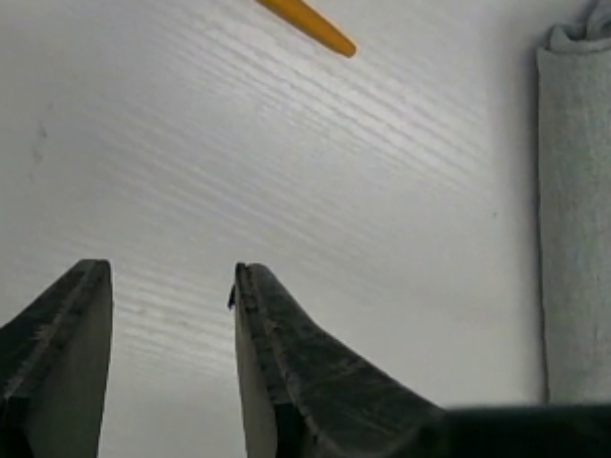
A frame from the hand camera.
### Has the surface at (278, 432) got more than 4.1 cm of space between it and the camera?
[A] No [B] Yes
B

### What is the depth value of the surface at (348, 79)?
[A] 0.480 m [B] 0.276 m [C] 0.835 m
B

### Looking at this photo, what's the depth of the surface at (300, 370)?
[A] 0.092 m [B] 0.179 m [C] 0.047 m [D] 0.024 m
A

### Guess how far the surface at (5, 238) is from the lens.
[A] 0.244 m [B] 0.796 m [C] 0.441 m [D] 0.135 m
A

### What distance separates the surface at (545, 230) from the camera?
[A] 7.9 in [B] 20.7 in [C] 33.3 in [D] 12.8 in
D

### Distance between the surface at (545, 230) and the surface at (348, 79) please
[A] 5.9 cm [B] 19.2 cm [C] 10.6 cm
C

